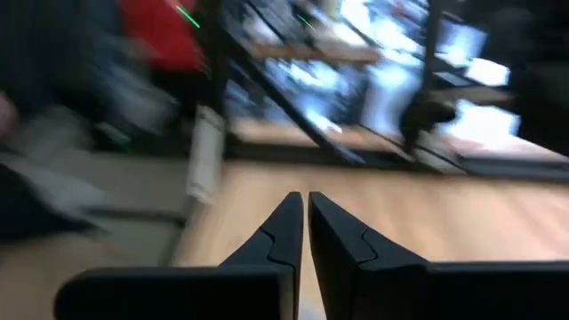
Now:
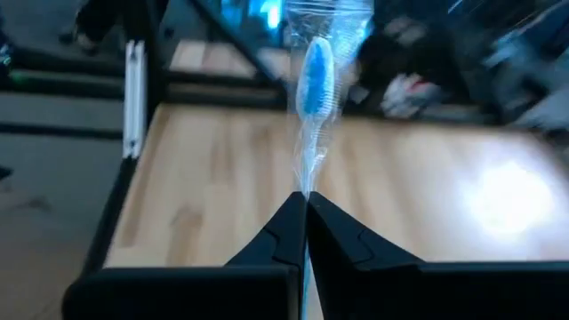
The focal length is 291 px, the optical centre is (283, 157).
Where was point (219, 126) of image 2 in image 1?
[278, 177]
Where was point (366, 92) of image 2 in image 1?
[411, 150]
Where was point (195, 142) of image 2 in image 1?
[257, 188]
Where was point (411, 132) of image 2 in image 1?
[461, 187]
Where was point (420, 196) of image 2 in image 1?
[479, 242]
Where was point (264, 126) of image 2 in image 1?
[317, 178]
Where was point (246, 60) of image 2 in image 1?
[303, 121]
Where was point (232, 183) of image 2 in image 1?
hidden
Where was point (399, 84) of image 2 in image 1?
[441, 141]
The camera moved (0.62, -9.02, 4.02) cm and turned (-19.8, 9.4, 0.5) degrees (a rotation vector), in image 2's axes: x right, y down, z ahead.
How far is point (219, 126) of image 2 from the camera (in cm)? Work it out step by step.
Same point in image 1: (278, 177)
Lens distortion: small
Corrected for the turn = (278, 177) rotated by (19.8, -9.4, -0.5) degrees = (228, 74)
Shift in y = 74 - 126 = -52 px
Pixels from centre = 74 - 157 = -83 px
Depth = (focal length × move down - pixels from centre × move ahead) / shift = (291 × (-9.02) - (-83) × 4.02) / (-52) = (-2624.82 - (-333.66)) / (-52) = -2291.16 / (-52) = 44.1 cm
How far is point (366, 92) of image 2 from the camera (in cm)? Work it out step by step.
Same point in image 1: (411, 150)
Lens distortion: small
Corrected for the turn = (411, 150) rotated by (19.8, -9.4, -0.5) degrees = (363, 47)
Shift in y = 47 - 92 = -45 px
Pixels from centre = 47 - 157 = -110 px
Depth = (focal length × move down - pixels from centre × move ahead) / shift = (291 × (-9.02) - (-110) × 4.02) / (-45) = (-2624.82 - (-442.2)) / (-45) = -2182.62 / (-45) = 48.5 cm
